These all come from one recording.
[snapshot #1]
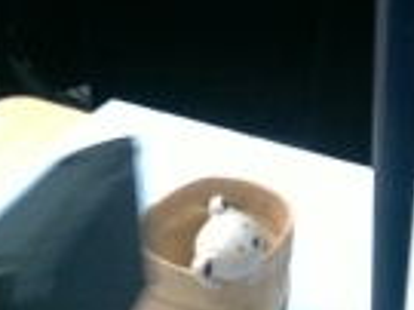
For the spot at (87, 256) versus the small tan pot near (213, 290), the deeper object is the small tan pot near (213, 290).
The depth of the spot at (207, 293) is 279 mm.
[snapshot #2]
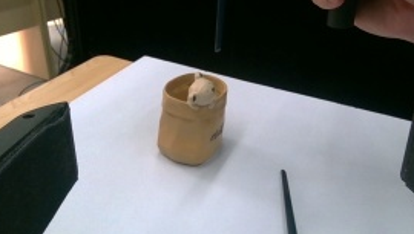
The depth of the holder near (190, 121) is 346 mm.
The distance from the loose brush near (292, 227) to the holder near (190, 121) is 140 mm.
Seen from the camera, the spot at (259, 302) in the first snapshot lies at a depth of 291 mm.
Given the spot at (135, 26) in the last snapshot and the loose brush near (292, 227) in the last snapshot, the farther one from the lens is the spot at (135, 26) in the last snapshot.
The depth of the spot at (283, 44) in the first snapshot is 1087 mm.
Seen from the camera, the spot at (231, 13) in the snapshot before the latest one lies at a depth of 1116 mm.
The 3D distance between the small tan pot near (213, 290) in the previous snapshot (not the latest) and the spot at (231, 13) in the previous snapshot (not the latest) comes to 888 mm.
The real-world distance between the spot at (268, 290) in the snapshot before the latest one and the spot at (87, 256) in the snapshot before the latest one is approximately 224 mm.
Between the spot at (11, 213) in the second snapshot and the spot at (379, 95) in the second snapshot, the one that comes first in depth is the spot at (11, 213) in the second snapshot.
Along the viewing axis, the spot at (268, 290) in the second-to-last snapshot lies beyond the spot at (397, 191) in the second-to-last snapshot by 190 mm.
